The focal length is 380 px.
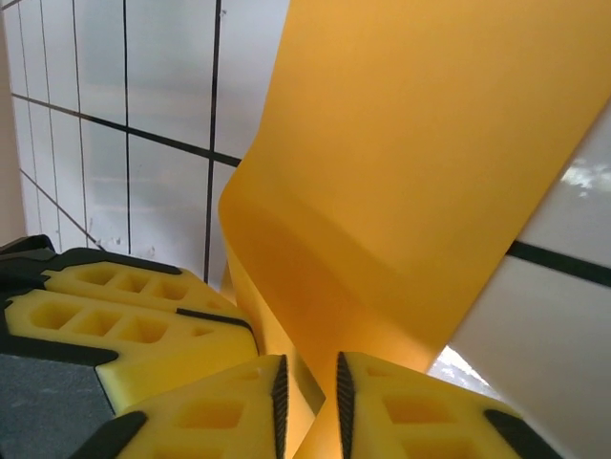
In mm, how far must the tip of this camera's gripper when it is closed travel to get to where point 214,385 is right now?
29

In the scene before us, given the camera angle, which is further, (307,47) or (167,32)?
(167,32)

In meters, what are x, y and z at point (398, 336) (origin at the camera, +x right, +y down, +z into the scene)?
(0.027, 0.029, 0.108)

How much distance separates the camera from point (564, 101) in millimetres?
73

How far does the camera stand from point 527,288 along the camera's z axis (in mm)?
83

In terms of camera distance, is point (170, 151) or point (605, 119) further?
point (170, 151)

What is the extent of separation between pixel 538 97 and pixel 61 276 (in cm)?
13.2

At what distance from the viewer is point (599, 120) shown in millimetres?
70

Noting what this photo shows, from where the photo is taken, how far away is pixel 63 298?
10.3 centimetres

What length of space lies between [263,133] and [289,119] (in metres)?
0.01

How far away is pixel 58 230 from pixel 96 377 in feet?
1.31

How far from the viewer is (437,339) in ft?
0.33

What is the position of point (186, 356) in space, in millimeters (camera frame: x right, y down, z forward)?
(-29, 30, 92)

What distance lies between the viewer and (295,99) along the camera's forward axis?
0.13 metres

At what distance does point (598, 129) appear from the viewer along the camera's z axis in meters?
0.07

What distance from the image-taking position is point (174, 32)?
176mm

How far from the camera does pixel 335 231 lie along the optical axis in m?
0.12

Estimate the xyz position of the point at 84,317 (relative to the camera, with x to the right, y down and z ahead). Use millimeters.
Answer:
(-57, 22, 96)

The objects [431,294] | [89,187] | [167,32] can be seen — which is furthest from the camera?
[89,187]

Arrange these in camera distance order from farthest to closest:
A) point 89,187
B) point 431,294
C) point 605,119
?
point 89,187
point 431,294
point 605,119

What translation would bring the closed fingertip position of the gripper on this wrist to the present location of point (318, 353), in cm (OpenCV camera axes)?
(0.3, 0.7, 3.8)

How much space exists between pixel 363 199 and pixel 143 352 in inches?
2.79

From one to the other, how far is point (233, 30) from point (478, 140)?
4.18 inches

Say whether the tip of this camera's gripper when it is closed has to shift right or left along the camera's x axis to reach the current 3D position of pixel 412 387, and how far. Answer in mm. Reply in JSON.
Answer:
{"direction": "right", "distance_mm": 18}

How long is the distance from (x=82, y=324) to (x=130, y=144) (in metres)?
0.17

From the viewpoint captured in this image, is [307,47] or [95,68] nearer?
[307,47]

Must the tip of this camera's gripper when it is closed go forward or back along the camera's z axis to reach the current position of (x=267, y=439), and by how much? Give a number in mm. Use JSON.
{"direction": "back", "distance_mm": 35}
